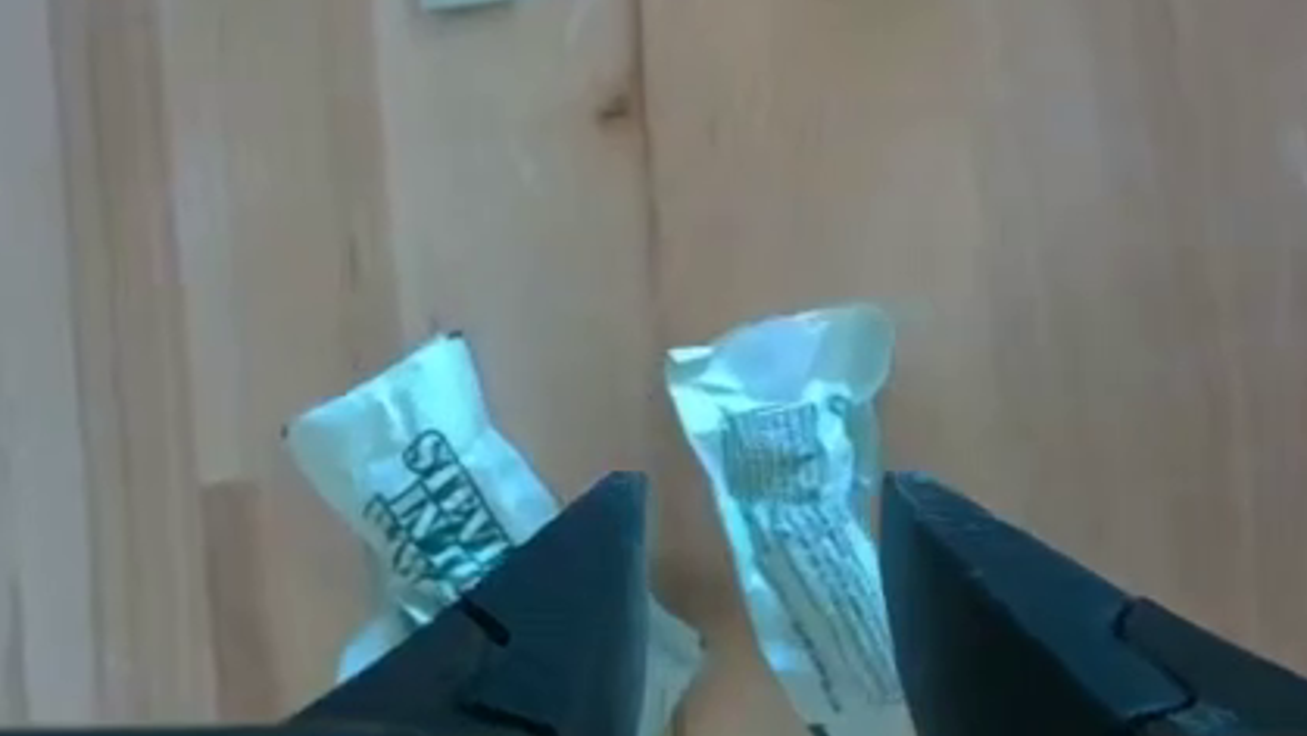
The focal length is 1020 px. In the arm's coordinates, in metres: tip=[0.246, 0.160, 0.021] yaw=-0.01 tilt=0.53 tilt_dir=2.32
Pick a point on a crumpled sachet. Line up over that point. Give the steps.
Crumpled sachet: pixel (787, 547)
Where the gripper would land: (833, 503)
Error right in the picture ≈ -0.005 m
Error up in the picture ≈ -0.005 m
Picture right, in the arm's axes = (cos(yaw), sin(yaw)) = (cos(-0.01), sin(-0.01)) = (1.000, -0.010)
Picture up, in the arm's axes = (-sin(yaw), cos(yaw)) = (0.010, 1.000)
Move = error right * picture right + error up * picture up = -0.005 * (1.000, -0.010) + (-0.005) * (0.010, 1.000) = (-0.005, -0.005) m
Goal = tip + move = (0.246, 0.160) + (-0.005, -0.005) = (0.241, 0.155) m
Distance to move = sqrt((-0.005)^2 + (-0.005)^2) = 0.007 m
Lined up before moving (within 0.02 m)? 0.007 < 0.02, so yes
